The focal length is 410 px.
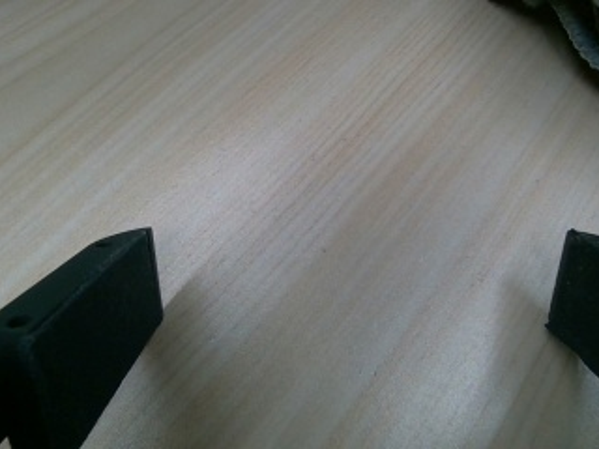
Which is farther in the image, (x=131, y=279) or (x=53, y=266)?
(x=53, y=266)

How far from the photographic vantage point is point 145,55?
0.142 meters

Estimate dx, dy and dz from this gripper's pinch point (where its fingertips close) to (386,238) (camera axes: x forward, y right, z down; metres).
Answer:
(-0.005, 0.008, -0.004)

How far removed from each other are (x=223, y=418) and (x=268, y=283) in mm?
32

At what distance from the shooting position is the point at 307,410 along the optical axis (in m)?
0.091

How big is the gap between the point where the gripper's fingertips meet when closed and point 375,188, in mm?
19

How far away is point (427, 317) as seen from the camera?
9.8 cm

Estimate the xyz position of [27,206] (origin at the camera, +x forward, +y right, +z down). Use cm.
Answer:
(11.7, -7.7, -0.5)

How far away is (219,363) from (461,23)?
138mm

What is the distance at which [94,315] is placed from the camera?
65 millimetres

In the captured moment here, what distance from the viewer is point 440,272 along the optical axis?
103 mm

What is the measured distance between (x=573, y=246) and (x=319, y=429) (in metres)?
0.065

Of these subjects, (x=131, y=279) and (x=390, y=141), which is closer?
(x=131, y=279)

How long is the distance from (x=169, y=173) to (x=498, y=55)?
0.115 m

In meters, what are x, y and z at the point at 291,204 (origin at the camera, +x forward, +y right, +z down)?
(0.114, -0.002, -0.005)

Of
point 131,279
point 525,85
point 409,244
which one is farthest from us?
point 525,85

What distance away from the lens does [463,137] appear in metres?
0.121

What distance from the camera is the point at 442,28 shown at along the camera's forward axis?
0.142 m

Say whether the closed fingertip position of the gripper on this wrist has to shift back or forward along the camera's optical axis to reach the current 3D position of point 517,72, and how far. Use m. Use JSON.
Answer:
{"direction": "forward", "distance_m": 0.019}

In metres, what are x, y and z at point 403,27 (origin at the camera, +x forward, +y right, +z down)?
(0.143, 0.037, -0.070)

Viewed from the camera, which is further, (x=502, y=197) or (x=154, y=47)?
(x=154, y=47)

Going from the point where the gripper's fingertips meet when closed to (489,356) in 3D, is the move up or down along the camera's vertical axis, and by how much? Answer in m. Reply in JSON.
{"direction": "down", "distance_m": 0.024}

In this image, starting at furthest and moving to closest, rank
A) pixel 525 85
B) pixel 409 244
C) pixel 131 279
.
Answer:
pixel 525 85, pixel 409 244, pixel 131 279

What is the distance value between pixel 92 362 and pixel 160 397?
34 millimetres

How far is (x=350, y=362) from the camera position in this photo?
0.311 ft

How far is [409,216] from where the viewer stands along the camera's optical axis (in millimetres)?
110
